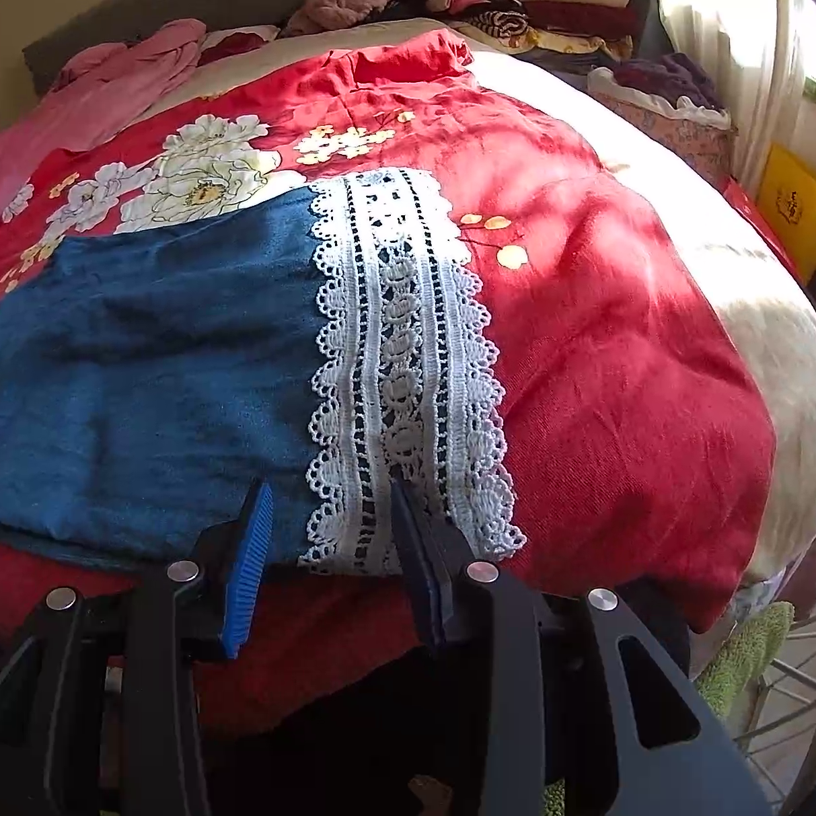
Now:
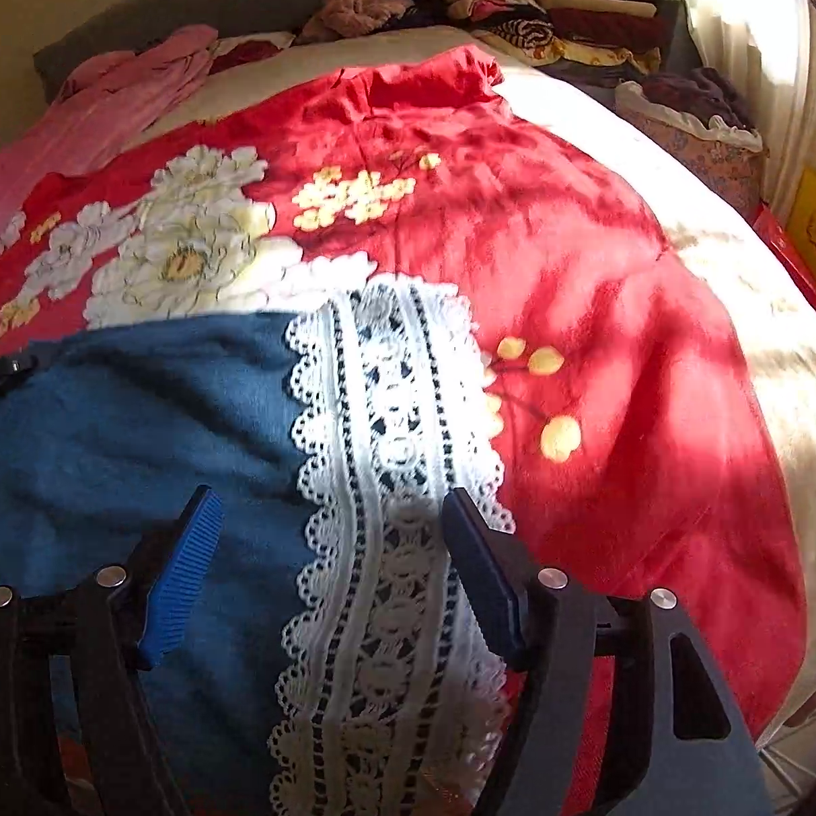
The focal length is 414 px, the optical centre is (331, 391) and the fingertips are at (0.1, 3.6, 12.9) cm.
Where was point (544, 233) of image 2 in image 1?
[495, 153]
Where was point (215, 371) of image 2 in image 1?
[249, 232]
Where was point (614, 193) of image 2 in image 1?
[556, 132]
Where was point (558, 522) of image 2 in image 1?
[517, 301]
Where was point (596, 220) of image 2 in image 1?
[539, 147]
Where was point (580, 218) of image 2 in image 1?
[526, 145]
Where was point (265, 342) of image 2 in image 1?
[290, 206]
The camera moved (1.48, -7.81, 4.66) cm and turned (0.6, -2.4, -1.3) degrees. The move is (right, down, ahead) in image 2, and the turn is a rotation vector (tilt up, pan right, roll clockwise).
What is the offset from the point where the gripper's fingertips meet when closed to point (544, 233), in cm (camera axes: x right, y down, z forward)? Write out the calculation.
Same point in image 1: (495, 153)
Lens distortion: too large to triangulate
Depth by eye ≈ 19.1 cm
Right of the camera ≈ 11.6 cm
Down from the camera ≈ -8.5 cm
Offset = (right, down, depth) − fingertips = (11.6, -8.5, 19.1) − (0.1, 3.6, 12.9) = (11.5, -12.1, 6.2) cm
Between the fingers? no
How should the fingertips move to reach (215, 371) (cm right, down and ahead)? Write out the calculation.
Same point in image 1: (249, 232)
Lens distortion: too large to triangulate
Depth by eye ≈ 17.6 cm
Right of the camera = (x − centre x) × depth / focal length = (215 − 331) × 17.6 / 414 = -4.9 cm
Down from the camera = (y − centre y) × depth / focal length = (371 − 391) × 17.6 / 414 = -0.9 cm
Offset = (right, down, depth) − fingertips = (-4.9, -0.9, 17.6) − (0.1, 3.6, 12.9) = (-5.0, -4.5, 4.7) cm
Between the fingers? no
